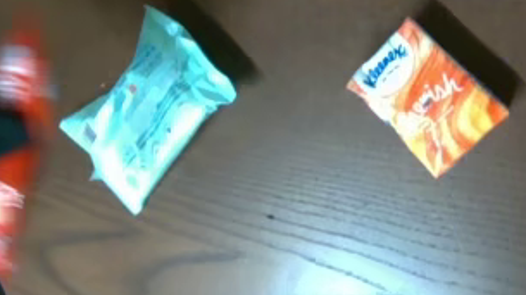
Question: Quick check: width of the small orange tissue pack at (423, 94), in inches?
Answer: Looks like 1.9 in.

